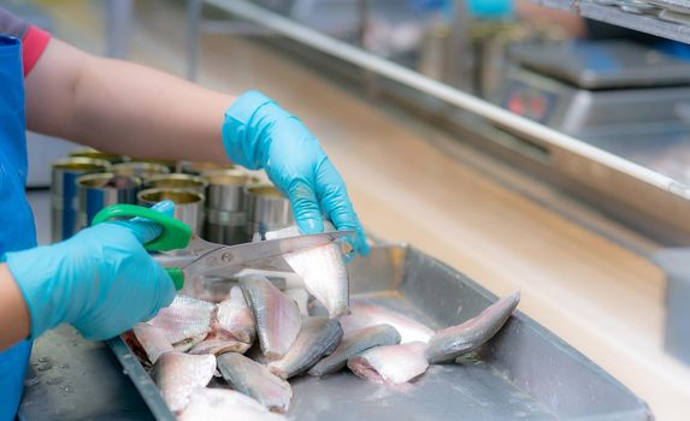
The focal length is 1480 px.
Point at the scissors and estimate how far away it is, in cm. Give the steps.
Position in the image: (210, 250)
Endpoints: (92, 224), (354, 233)
Size in pixels = sqrt((354 - 92)^2 + (233 - 224)^2) = 262 px
Physical size: about 20.0 cm
Distance = focal length * physical size / size in pixels = 1480 * 20.0 / 262 = 113.0 cm
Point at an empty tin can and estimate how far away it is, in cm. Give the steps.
Position in the image: (69, 193)
Endpoints: (53, 241), (81, 158)
Size in pixels = sqrt((81 - 53)^2 + (241 - 158)^2) = 88 px
Physical size: about 8.2 cm
Distance = focal length * physical size / size in pixels = 1480 * 8.2 / 88 = 137.9 cm
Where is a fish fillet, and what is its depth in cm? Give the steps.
Position in the image: (471, 331)
Endpoints: (426, 359), (519, 300)
Size in pixels = sqrt((519 - 426)^2 + (359 - 300)^2) = 110 px
Physical size: about 8.6 cm
Distance = focal length * physical size / size in pixels = 1480 * 8.6 / 110 = 115.7 cm
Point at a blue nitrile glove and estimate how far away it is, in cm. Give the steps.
Position in the image: (94, 279)
Endpoints: (23, 294), (159, 266)
Size in pixels = sqrt((159 - 23)^2 + (294 - 266)^2) = 139 px
Physical size: about 9.6 cm
Distance = focal length * physical size / size in pixels = 1480 * 9.6 / 139 = 102.2 cm
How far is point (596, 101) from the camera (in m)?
1.728
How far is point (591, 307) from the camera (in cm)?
138.0
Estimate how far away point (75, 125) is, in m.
1.302
